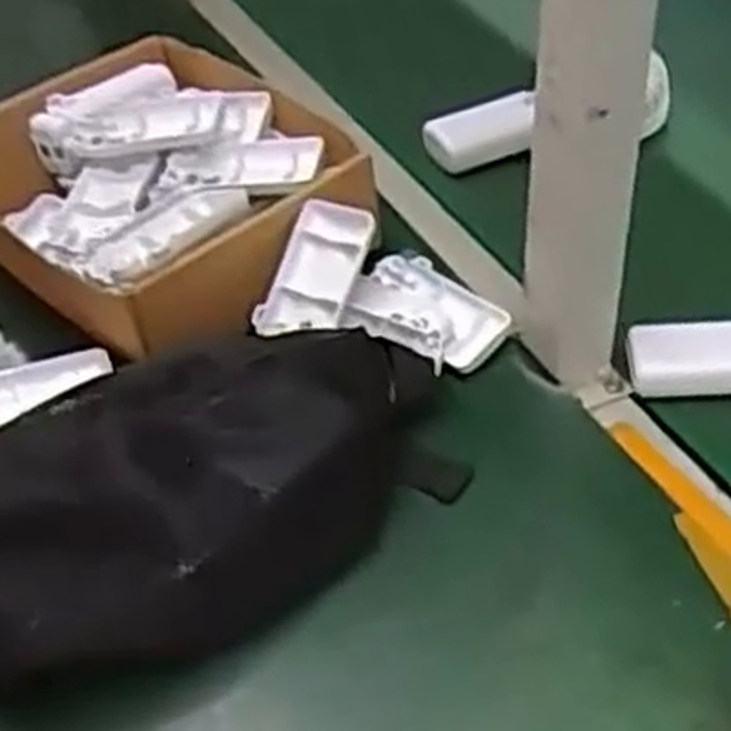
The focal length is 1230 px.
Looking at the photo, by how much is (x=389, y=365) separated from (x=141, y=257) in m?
0.141

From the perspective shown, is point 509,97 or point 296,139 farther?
point 509,97

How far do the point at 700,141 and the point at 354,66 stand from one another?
13.11 inches

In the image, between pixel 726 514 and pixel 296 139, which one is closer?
pixel 726 514

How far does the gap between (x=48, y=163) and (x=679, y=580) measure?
1.569 ft

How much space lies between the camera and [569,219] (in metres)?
0.635

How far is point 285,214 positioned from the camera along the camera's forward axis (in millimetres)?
700

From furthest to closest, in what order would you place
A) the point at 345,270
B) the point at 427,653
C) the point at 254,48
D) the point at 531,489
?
the point at 254,48
the point at 345,270
the point at 531,489
the point at 427,653

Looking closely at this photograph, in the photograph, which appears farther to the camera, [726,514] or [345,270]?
[345,270]

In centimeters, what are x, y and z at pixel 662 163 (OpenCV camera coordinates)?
(21.2, -14.5, 87.2)

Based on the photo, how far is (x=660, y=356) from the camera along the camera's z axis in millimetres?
676

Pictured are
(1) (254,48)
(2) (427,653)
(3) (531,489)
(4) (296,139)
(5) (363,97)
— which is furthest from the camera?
(5) (363,97)

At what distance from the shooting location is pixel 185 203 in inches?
28.09

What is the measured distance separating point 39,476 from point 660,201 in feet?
1.603

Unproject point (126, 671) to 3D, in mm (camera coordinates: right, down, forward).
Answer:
(-104, 134, 543)

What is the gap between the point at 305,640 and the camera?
55.5 cm

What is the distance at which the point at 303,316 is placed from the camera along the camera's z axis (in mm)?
682

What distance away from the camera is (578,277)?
0.667m

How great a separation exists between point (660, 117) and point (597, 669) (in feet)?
1.587

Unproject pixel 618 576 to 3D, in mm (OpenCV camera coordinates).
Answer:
(120, 100, 570)

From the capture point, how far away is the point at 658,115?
0.881 metres

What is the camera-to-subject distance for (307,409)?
58.4 cm

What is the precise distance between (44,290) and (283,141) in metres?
0.167
